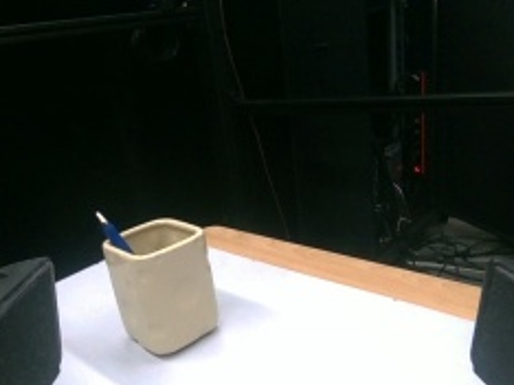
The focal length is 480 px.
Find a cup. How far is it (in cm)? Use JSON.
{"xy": [163, 284], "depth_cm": 42.7}
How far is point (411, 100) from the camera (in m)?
1.096
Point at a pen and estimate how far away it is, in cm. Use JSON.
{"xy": [113, 232], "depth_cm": 46.0}
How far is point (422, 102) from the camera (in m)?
1.085
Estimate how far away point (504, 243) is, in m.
1.923
